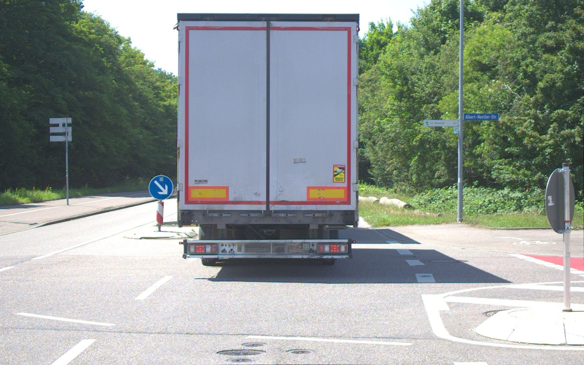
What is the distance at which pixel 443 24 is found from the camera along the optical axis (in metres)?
54.5

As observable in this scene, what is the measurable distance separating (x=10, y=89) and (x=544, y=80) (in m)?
38.5

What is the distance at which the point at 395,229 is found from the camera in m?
29.4

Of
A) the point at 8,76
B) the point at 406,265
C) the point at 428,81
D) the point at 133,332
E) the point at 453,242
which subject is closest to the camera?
the point at 133,332

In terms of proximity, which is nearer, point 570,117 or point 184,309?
point 184,309

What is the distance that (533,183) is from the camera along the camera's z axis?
34019 mm

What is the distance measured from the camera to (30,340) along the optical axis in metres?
9.54

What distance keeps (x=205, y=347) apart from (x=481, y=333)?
8.76 ft

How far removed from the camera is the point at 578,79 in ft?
107

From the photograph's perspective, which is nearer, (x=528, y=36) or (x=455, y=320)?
(x=455, y=320)

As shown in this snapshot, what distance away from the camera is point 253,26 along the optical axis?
46.3ft

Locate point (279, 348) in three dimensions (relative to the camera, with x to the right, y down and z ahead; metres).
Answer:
(-0.09, 1.46, 9.04)

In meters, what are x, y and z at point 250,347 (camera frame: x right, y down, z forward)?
(-0.35, 1.46, 9.09)

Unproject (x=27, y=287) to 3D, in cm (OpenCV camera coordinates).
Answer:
(-349, 144, 1384)

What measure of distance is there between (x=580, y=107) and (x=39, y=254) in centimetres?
1869

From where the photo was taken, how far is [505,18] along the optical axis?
4357 cm

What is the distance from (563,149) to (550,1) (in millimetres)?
5171

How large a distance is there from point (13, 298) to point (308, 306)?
12.1 ft

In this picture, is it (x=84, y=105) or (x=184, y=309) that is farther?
(x=84, y=105)

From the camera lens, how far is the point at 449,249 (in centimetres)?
2181

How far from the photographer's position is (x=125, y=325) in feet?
34.2

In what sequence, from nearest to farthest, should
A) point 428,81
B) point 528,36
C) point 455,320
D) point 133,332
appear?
point 133,332, point 455,320, point 528,36, point 428,81

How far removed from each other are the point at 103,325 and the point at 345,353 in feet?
9.26
